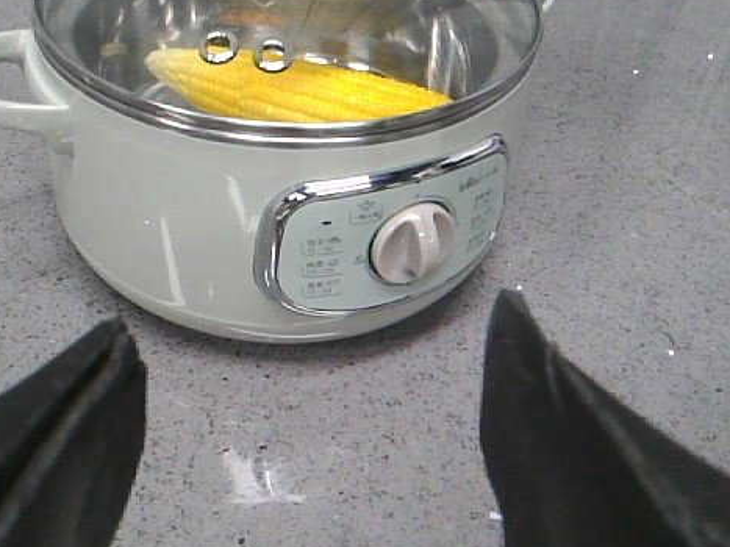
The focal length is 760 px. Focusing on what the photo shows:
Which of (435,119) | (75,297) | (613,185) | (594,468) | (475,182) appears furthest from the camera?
(613,185)

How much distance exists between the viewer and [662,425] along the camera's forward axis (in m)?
0.370

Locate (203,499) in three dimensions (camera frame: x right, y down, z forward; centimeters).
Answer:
(-6.6, 9.2, 32.3)

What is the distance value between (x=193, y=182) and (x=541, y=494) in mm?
222

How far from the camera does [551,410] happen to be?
0.099 metres

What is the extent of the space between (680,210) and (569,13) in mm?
272

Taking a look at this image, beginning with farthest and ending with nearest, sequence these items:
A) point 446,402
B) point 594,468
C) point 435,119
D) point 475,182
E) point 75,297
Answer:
1. point 75,297
2. point 446,402
3. point 475,182
4. point 435,119
5. point 594,468

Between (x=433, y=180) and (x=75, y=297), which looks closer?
(x=433, y=180)

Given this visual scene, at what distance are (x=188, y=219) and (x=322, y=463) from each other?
0.121 m

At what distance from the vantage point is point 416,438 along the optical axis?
1.157ft

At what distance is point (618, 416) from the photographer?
0.293 ft

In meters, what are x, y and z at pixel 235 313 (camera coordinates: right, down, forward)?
(-0.057, 0.017, 0.336)

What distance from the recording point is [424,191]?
0.305 m

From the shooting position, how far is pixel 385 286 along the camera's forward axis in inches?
12.90

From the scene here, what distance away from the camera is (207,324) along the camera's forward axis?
34.4cm

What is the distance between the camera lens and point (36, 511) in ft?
0.262

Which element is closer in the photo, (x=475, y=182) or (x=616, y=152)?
(x=475, y=182)

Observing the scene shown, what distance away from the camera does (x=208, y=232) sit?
0.307 metres

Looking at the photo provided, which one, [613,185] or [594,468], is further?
[613,185]

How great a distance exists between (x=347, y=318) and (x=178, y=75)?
16.8 centimetres

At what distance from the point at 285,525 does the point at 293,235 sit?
0.117 m

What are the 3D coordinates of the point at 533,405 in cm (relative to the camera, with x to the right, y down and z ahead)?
(2.2, 1.7, 10.3)
